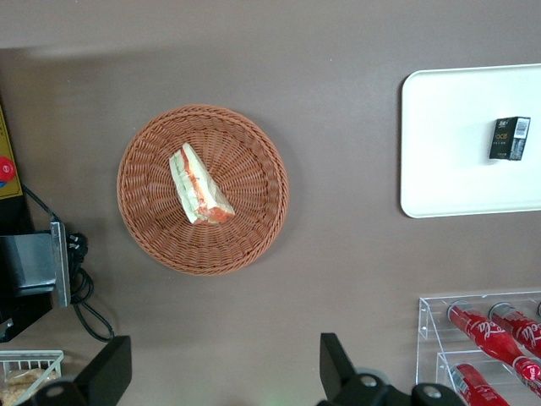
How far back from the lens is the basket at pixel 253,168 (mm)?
roughly 593 millimeters
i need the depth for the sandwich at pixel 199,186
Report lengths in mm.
roughly 527 millimeters
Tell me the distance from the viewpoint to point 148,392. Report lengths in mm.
roughly 677 millimeters
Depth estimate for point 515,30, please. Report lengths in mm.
roughly 571 millimeters
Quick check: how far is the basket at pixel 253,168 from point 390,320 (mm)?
roughly 410 millimeters
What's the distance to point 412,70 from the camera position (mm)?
roughly 581 millimeters
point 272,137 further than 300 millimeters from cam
yes
